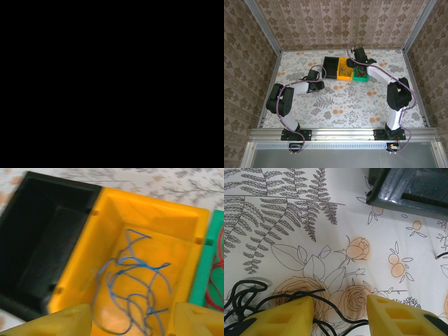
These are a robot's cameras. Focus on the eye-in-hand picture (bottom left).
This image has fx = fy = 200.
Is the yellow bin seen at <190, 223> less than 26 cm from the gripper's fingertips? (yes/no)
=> yes
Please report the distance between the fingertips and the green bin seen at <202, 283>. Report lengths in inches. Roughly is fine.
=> approximately 4 in
